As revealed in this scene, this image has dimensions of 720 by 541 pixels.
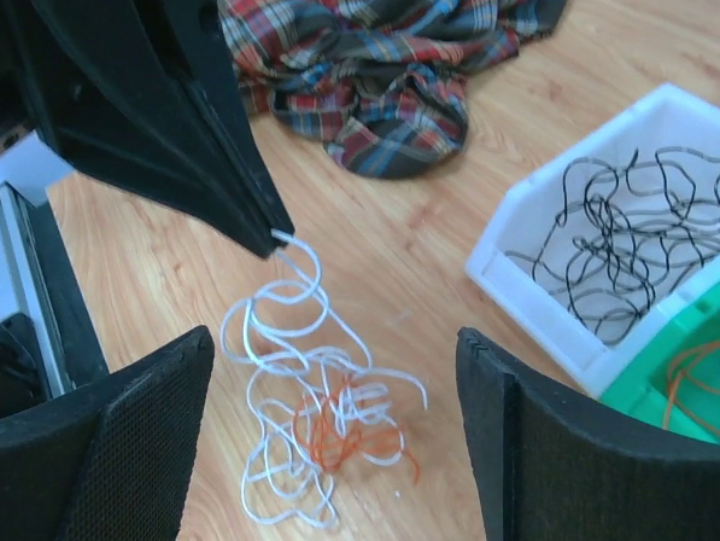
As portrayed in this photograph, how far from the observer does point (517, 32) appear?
0.51 m

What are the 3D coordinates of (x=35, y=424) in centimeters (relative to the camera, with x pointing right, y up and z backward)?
(-5.0, -2.4, -7.9)

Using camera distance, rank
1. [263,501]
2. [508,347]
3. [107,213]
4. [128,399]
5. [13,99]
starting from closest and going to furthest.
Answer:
[128,399] → [13,99] → [263,501] → [508,347] → [107,213]

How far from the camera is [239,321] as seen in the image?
418 millimetres

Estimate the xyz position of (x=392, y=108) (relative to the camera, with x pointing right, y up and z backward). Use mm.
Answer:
(30, 150, -481)

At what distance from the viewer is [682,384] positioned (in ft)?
1.03

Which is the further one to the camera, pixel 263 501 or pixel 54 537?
pixel 263 501

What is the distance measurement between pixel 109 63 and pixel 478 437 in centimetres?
12.5

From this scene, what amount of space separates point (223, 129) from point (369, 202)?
0.30 meters

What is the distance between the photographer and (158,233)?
493mm

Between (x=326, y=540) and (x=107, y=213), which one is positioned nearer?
(x=326, y=540)

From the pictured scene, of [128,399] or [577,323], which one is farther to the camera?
[577,323]

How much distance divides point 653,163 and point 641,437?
1.148 ft

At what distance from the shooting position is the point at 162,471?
0.359 feet

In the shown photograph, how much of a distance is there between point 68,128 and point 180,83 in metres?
0.04

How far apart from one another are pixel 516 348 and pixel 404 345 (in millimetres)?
78

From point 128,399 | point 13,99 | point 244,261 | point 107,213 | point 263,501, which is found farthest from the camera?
point 107,213

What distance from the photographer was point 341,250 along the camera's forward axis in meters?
0.43

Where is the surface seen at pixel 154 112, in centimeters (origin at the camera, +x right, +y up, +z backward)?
(-5.6, 4.3, -13.9)

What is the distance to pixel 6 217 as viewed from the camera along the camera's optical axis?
0.56 m

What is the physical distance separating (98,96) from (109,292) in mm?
347

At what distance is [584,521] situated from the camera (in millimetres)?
67

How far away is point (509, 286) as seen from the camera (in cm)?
34.0
